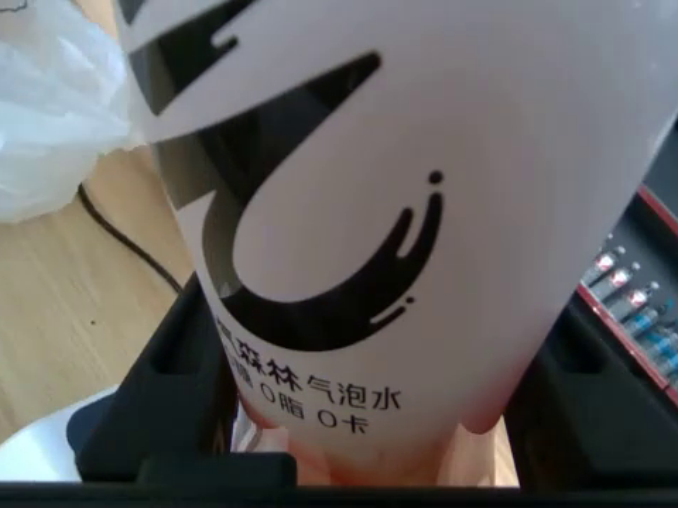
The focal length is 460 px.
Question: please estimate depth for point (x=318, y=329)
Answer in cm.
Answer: 6.4

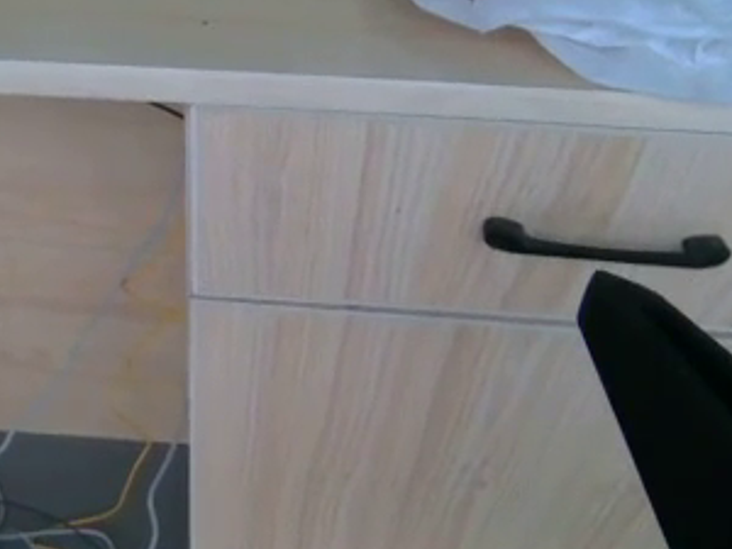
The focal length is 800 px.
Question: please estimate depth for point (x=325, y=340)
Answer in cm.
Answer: 51.7

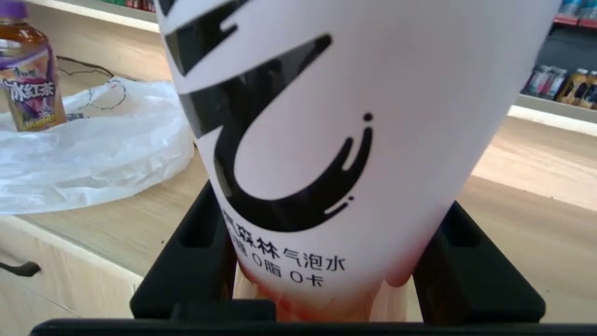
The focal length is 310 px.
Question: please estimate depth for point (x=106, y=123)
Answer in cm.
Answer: 38.5

